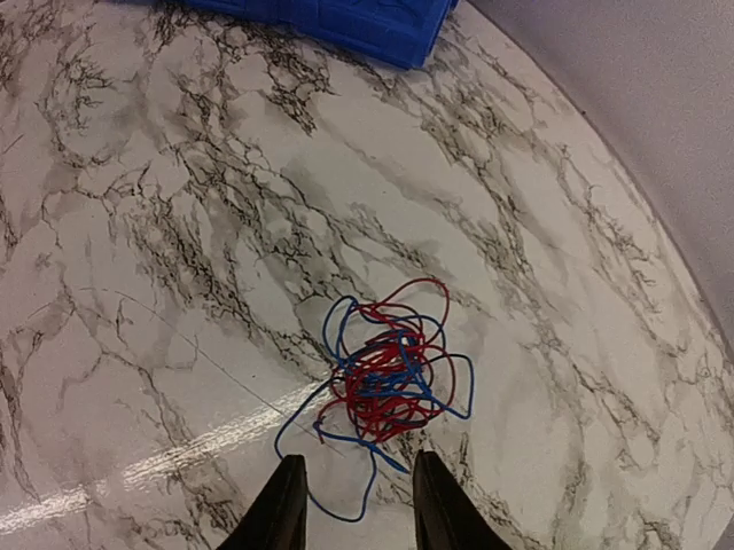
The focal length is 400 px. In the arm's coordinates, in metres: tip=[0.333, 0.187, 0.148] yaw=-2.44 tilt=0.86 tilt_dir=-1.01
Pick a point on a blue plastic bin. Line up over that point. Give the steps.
Blue plastic bin: at (396, 31)
Where the gripper would land: (320, 448)
Gap right in the image: about 0.051 m
Gap up in the image: about 0.327 m
Image right, in the arm's axes = (cos(yaw), sin(yaw)) = (cos(-2.44), sin(-2.44)) = (-0.764, -0.645)
Image up, in the arm's axes = (-sin(yaw), cos(yaw)) = (0.645, -0.764)
Move = gap right * image right + gap up * image up = 0.051 * (-0.764, -0.645) + 0.327 * (0.645, -0.764) = (0.172, -0.283) m
Target = tip + move = (0.333, 0.187) + (0.172, -0.283) = (0.505, -0.096) m
Length of the move = sqrt(0.172^2 + (-0.283)^2) = 0.331 m
Lined up to begin with (within 0.02 m)? 0.331 >= 0.02, so no
